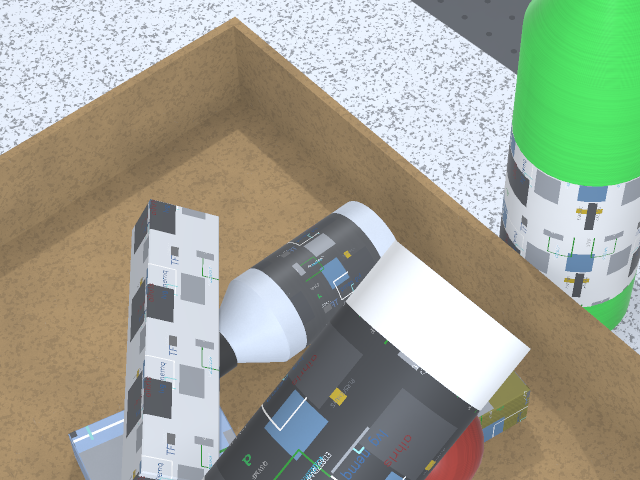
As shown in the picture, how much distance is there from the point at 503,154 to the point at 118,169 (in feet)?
0.881

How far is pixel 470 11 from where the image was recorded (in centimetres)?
214.0

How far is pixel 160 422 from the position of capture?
822 millimetres

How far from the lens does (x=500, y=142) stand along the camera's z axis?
106.5 centimetres

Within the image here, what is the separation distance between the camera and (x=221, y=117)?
1.082 meters

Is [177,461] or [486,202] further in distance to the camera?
[486,202]

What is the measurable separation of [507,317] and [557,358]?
4.3 cm

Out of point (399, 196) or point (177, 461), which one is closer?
point (177, 461)

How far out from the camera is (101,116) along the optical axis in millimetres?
1002

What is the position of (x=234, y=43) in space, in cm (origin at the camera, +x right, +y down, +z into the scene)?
(-5.9, -13.6, 105.0)

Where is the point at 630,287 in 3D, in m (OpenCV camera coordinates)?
(0.194, 0.030, 0.946)

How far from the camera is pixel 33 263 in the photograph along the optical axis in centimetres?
100.5

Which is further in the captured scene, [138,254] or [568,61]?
[138,254]

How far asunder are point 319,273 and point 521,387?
0.140 meters

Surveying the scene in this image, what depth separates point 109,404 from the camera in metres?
0.935

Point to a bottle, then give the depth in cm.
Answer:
(299, 287), 91.6 cm

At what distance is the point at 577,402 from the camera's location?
92.8 centimetres

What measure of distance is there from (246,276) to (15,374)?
161 mm
